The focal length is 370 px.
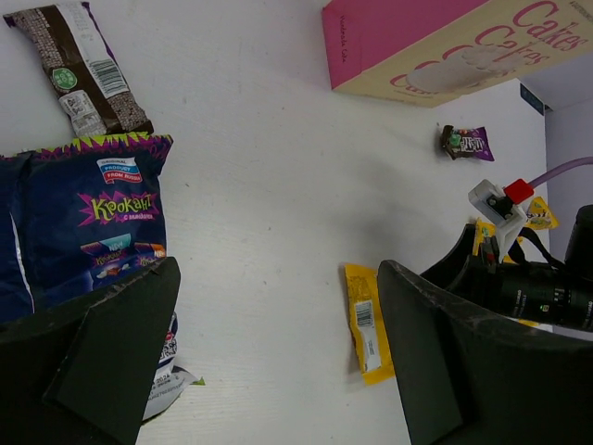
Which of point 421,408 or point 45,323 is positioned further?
point 421,408

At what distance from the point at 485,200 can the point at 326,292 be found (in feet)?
0.619

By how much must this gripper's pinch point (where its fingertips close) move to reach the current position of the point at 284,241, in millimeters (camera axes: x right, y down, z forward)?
(0, 0, 239)

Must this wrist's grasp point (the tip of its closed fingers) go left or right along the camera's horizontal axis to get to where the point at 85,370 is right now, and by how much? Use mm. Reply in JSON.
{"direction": "left", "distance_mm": 42}

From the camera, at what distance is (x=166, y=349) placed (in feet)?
0.845

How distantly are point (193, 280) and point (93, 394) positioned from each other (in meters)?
0.246

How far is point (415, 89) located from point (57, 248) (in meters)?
0.422

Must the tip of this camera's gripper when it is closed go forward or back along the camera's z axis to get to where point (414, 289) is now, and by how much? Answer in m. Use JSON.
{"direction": "back", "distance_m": 0.043}

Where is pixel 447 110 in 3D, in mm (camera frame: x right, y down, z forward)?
(260, -189, 592)

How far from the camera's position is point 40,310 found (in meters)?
0.217

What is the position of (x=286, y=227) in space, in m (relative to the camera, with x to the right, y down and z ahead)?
(-0.003, 0.002, 0.392)

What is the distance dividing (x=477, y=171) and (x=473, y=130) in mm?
70

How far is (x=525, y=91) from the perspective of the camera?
2.539ft

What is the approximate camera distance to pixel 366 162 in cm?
47.2

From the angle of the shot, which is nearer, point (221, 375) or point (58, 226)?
point (58, 226)

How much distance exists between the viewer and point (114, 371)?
97mm

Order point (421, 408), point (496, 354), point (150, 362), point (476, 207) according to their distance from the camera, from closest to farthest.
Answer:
point (496, 354)
point (421, 408)
point (150, 362)
point (476, 207)

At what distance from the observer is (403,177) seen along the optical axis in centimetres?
51.0

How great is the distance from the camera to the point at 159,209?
278 millimetres

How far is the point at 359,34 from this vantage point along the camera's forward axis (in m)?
0.402

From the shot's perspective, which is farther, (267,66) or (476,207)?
(267,66)

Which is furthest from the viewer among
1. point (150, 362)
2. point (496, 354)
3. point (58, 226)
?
point (58, 226)

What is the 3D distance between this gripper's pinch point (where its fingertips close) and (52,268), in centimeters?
15.8

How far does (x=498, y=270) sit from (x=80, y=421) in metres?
0.364

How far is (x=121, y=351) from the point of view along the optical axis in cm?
10.1

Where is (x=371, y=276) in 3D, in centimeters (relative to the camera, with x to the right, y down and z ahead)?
(9.8, 6.1, 43.7)

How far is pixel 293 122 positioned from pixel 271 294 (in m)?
0.192
